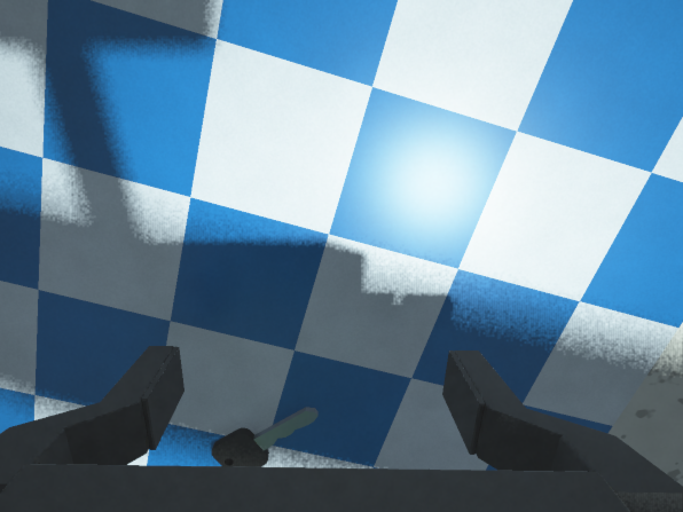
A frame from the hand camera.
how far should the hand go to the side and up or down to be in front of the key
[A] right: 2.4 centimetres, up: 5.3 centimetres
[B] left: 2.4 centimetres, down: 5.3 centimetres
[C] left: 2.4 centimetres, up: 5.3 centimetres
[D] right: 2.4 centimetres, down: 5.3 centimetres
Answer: [B] left: 2.4 centimetres, down: 5.3 centimetres
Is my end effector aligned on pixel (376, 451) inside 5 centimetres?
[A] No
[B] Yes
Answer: [A] No
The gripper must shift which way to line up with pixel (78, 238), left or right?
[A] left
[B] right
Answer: [A] left
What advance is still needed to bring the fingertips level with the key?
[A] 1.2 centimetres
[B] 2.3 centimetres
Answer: [B] 2.3 centimetres
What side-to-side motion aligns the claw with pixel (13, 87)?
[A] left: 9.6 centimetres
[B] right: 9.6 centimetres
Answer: [A] left: 9.6 centimetres
